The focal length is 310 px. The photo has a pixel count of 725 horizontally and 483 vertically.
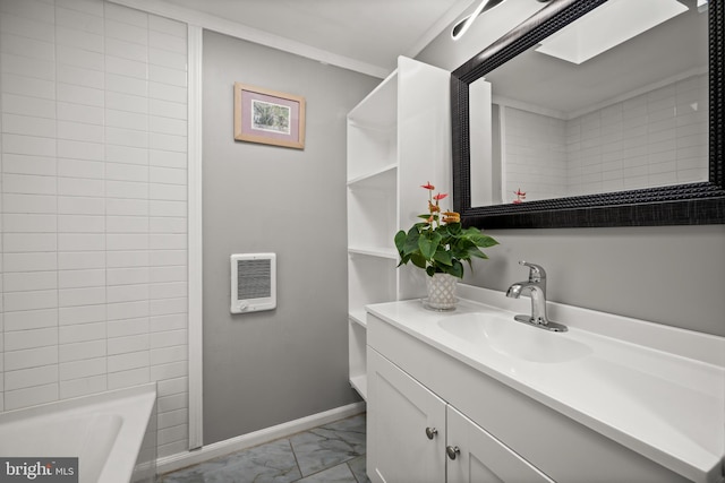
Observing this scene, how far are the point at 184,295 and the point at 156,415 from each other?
575mm

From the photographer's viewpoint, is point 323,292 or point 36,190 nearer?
point 36,190

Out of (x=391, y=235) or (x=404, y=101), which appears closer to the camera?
(x=404, y=101)

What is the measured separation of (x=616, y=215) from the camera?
0.88 m

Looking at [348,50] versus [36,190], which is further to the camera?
[348,50]

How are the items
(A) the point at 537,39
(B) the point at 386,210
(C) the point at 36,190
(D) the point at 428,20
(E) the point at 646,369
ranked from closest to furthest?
(E) the point at 646,369 → (A) the point at 537,39 → (C) the point at 36,190 → (D) the point at 428,20 → (B) the point at 386,210

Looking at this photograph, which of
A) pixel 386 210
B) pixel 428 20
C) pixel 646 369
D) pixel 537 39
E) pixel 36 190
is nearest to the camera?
pixel 646 369

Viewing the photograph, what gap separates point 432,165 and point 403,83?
0.39 metres

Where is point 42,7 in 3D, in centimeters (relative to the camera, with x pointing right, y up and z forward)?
(-134, 98, 128)

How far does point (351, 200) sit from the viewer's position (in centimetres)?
190

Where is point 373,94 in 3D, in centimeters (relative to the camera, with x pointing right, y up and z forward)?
(6, 77, 160)

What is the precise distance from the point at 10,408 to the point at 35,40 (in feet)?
5.02

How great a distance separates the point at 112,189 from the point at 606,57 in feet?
6.34

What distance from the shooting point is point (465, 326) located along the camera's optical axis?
1.11 meters

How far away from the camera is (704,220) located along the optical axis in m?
0.73

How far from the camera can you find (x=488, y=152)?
128 cm

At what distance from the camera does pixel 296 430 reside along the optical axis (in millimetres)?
1748

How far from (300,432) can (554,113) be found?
6.47 ft

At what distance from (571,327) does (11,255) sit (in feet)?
6.98

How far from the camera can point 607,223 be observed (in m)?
0.90

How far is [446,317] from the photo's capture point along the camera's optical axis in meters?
1.13

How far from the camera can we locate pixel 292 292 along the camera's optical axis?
176 centimetres

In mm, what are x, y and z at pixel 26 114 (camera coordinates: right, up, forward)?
(-1378, 521, 1258)
